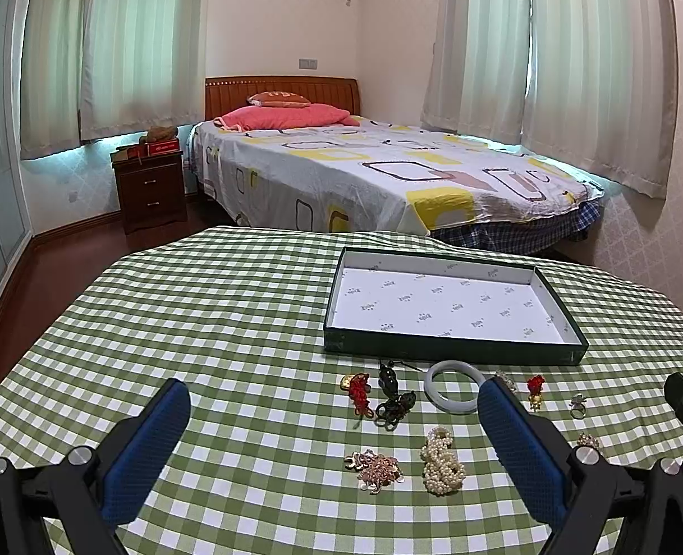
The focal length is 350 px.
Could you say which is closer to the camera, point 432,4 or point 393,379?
point 393,379

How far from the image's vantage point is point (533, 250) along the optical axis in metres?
1.153

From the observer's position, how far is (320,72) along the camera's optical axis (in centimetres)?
257.9

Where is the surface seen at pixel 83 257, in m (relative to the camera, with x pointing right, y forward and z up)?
(-1.517, 1.625, 0.130)

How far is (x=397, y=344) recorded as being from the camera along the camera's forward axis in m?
0.361

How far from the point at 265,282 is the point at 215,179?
1.459 m

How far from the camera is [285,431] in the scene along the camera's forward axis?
0.925ft

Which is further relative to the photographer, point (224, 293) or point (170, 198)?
point (170, 198)

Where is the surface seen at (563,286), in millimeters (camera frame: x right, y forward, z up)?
(402, 534, -14)

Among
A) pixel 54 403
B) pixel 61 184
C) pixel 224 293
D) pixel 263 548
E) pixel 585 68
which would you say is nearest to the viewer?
pixel 263 548

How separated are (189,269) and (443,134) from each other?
6.707 feet

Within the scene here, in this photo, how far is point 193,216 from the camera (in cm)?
214.5

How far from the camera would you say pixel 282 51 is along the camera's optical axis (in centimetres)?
231.7

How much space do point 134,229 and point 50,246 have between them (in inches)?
27.84

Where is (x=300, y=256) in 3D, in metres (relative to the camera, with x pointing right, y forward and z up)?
(-0.069, 0.582, 0.036)

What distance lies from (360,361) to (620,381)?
1.149ft

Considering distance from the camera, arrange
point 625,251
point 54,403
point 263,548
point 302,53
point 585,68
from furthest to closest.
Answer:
point 302,53, point 625,251, point 585,68, point 54,403, point 263,548

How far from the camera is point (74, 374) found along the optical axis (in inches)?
11.98

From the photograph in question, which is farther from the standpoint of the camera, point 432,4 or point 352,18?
point 352,18

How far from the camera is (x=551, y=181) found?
50.54 inches

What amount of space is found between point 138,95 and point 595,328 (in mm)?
2578

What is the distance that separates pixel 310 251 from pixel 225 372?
0.995ft

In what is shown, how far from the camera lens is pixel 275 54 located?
2294mm
